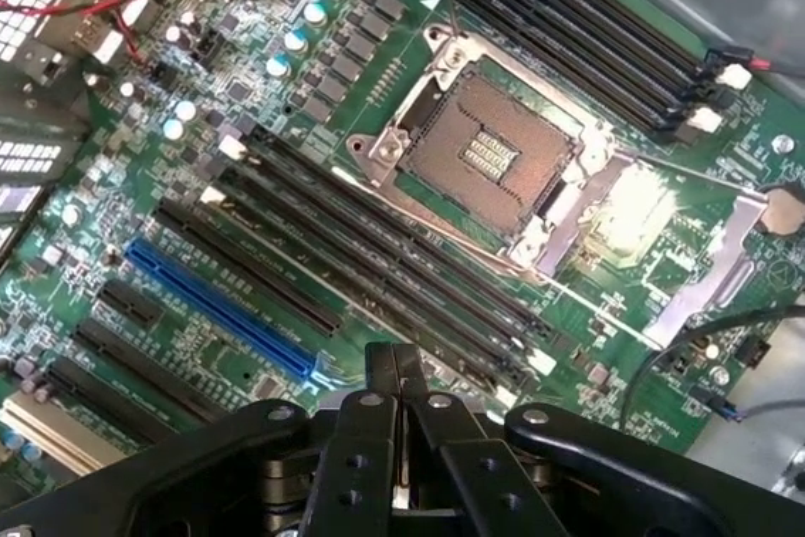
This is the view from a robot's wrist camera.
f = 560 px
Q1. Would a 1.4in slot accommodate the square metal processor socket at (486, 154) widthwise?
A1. no

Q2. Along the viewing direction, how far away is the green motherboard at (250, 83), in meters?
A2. 0.234m

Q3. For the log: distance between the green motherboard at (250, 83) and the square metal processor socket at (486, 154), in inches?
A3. 4.0in

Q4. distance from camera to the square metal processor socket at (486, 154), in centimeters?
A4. 23.3cm

